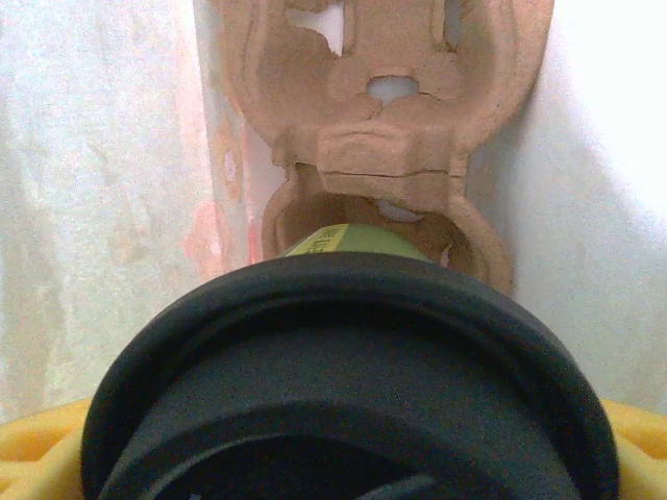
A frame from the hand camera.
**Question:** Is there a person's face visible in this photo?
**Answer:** No, there isn't.

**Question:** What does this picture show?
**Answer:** It shows a large round black object in the foreground, with part of a green item and a torn brown molded-pulp carrier behind it on a whitish surface, and yellow gripper parts at the lower corners.

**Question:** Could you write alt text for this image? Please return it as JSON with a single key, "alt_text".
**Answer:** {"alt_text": "Close view of a round black object in front of a brown molded cardboard carrier on a pale, stained surface, with yellow pieces at both lower edges."}

**Question:** For this photo, is pixel 38,234 or the black lid at 344,355 closer to the camera?
**Answer:** black lid at 344,355

**Question:** From the camera's point of view, which is nearer: pixel 155,241 or pixel 232,453?
**Answer:** pixel 232,453

